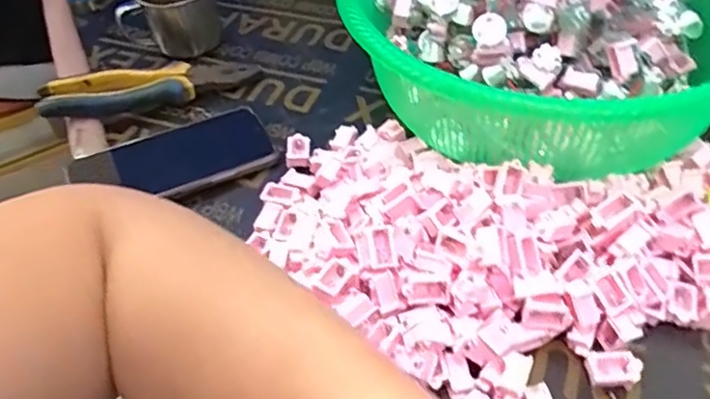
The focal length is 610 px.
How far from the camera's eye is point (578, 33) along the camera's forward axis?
45.7 cm

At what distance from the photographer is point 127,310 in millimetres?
265

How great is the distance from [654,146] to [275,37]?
381 millimetres

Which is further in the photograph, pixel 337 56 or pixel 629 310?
pixel 337 56

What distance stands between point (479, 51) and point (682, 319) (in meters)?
0.234

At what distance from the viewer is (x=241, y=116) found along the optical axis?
1.768 feet

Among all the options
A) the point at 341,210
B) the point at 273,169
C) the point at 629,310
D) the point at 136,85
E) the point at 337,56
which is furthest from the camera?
the point at 337,56

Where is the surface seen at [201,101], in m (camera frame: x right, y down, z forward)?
(-0.144, -0.091, 0.571)

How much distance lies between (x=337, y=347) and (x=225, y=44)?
46.6 centimetres

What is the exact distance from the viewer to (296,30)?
2.105 feet

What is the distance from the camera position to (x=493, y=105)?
0.382m

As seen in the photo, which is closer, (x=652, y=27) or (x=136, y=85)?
(x=652, y=27)

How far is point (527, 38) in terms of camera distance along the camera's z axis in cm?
48.2

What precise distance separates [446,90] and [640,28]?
203 mm

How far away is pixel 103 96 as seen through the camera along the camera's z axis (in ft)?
1.807

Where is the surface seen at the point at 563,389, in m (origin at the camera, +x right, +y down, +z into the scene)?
(0.127, 0.116, 0.373)

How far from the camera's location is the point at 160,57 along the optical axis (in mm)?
624

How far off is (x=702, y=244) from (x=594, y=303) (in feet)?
0.296

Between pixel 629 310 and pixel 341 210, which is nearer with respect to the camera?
pixel 629 310

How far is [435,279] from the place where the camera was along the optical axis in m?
0.387

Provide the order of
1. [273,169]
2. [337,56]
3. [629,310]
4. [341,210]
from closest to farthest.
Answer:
[629,310] < [341,210] < [273,169] < [337,56]

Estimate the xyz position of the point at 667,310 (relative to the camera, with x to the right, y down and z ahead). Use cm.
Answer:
(19.8, 7.1, 38.8)

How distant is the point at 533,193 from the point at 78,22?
54.1 centimetres
